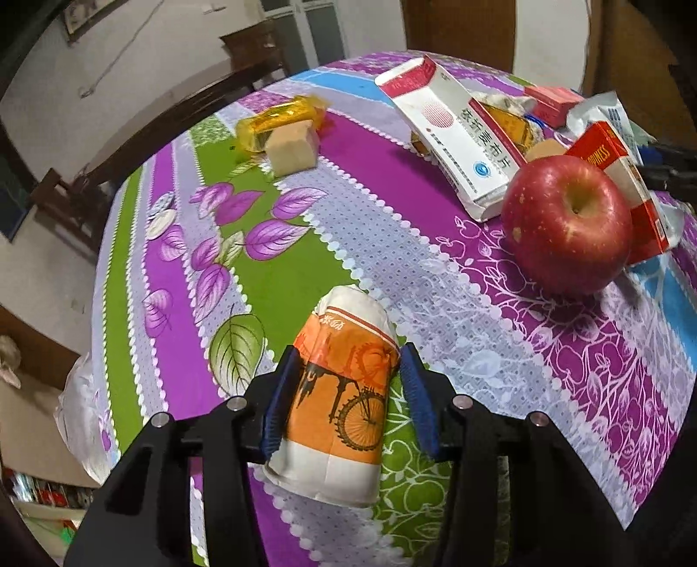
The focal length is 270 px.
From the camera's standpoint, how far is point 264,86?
4.973 ft

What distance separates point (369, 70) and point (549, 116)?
32.3 cm

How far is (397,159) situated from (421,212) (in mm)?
64

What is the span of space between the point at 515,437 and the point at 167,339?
0.650ft

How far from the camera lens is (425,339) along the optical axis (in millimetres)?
124

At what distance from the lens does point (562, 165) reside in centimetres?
8.5

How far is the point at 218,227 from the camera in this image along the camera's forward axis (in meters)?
0.195

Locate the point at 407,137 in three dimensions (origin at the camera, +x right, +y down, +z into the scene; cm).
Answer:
(5.2, -14.0, 21.5)

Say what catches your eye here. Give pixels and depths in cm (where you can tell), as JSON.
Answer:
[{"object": "yellow wrapper", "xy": [279, 119], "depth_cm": 21.7}, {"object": "tan block", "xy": [292, 148], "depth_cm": 19.4}, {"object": "paper cup", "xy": [343, 392], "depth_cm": 9.1}, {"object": "red carton", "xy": [622, 182]}]

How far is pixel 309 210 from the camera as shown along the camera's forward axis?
0.600 feet

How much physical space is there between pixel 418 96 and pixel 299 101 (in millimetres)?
128

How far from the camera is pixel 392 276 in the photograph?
0.144 m

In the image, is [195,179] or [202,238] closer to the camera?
[202,238]

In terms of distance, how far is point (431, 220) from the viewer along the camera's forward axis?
0.160 metres

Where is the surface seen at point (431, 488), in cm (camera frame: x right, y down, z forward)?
(3.5, 8.6, 8.8)

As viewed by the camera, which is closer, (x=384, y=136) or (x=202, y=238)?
(x=202, y=238)

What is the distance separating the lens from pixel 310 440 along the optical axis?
8.2 centimetres

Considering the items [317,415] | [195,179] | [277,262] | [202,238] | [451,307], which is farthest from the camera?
[195,179]
